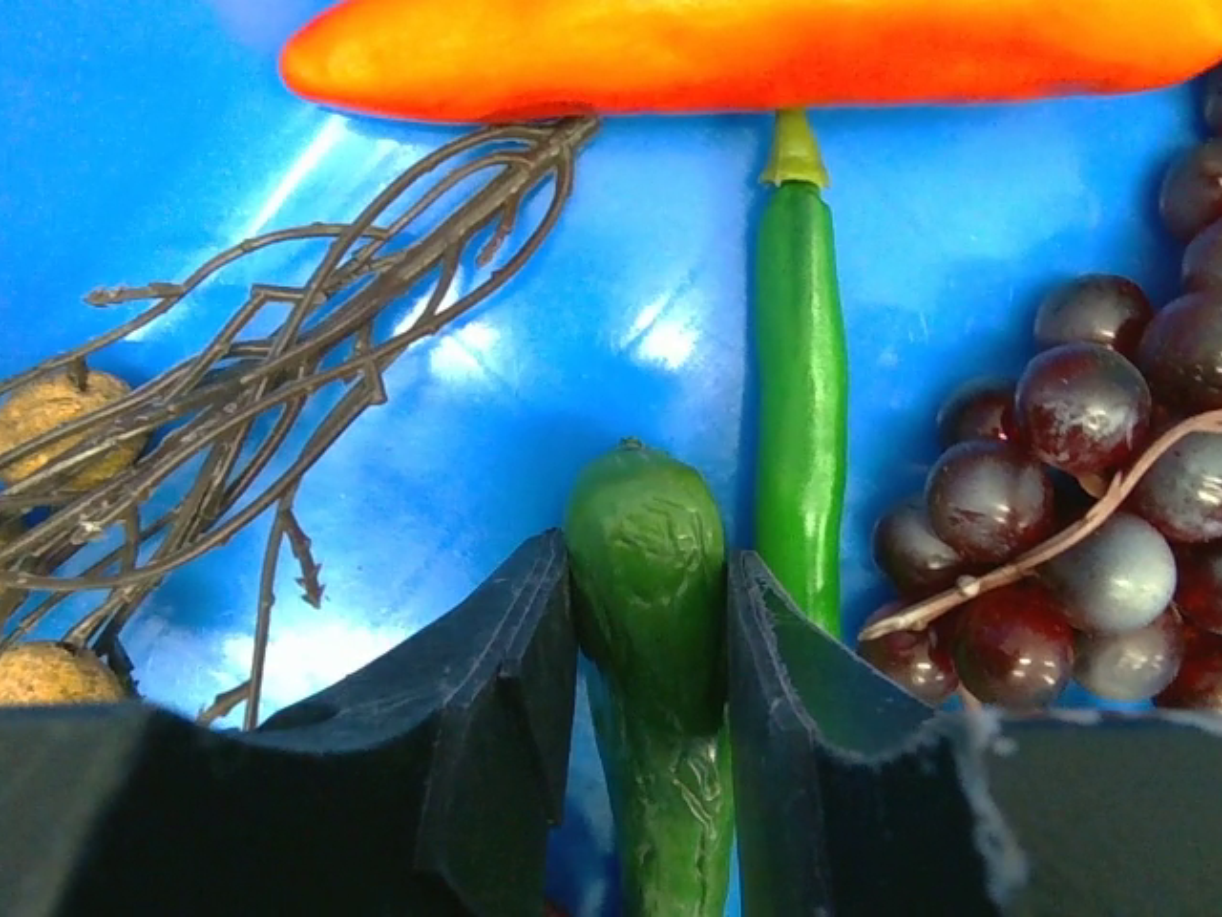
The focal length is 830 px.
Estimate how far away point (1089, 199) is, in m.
0.159
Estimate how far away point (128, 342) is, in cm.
13.5
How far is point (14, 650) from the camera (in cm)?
11.6
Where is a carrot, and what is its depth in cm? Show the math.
Position in the image: (457, 62)
Opposite edges: (281, 61), (1221, 61)
Apparent span = 1221 - 281 = 940 px
Actual span ≈ 13.3 cm
Distance from the camera = focal length × actual span / apparent span = 830 × 13.3 / 940 = 11.7 cm
